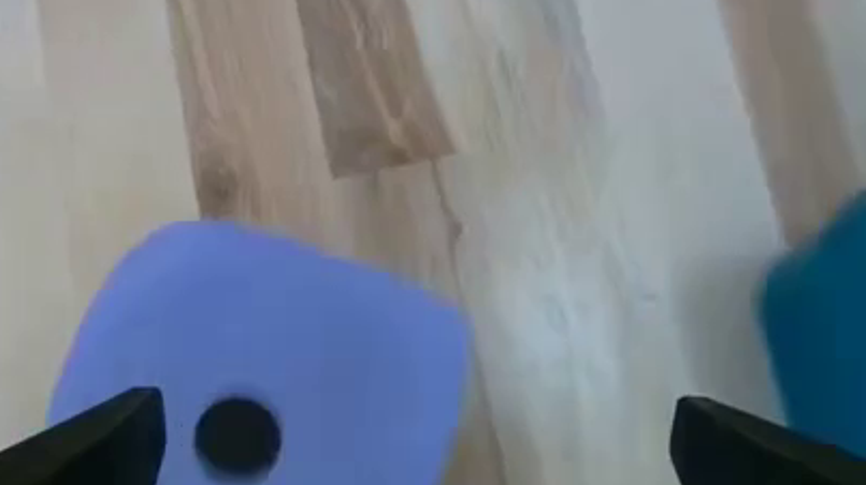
Is the gripper to the left of the purple die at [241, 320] in the image?
no
Estimate how much forward motion is left before the fingertips draw even with the purple die. A rough figure will do. Don't use digits.
three centimetres
